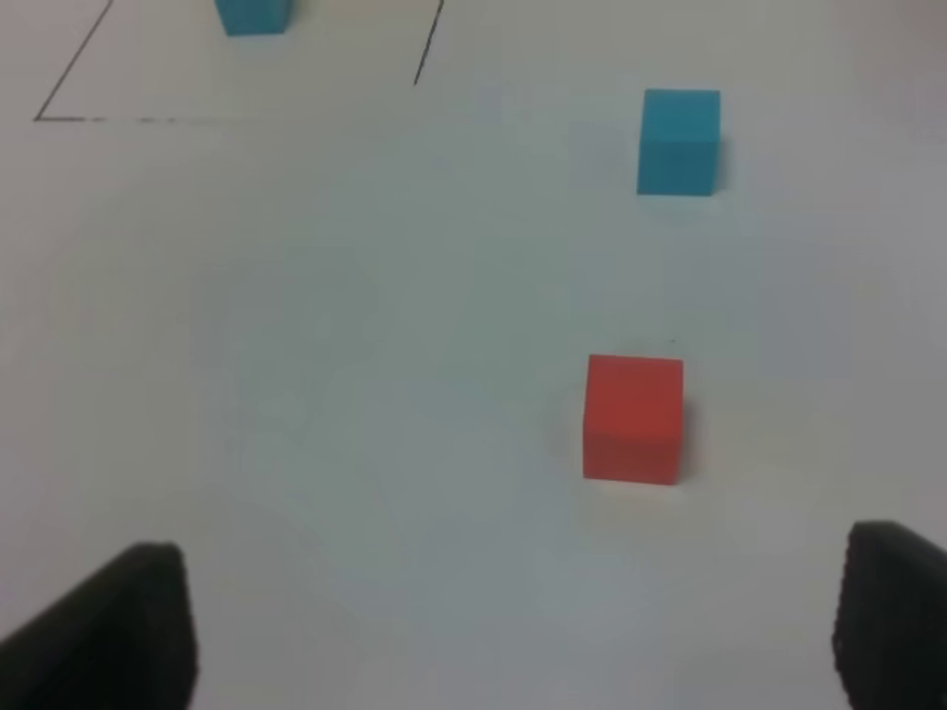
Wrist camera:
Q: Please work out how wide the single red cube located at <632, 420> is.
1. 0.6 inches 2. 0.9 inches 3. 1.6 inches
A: 3.
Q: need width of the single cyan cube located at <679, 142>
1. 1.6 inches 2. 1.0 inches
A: 1.
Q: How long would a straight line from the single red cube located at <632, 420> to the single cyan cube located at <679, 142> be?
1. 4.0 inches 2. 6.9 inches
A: 2.
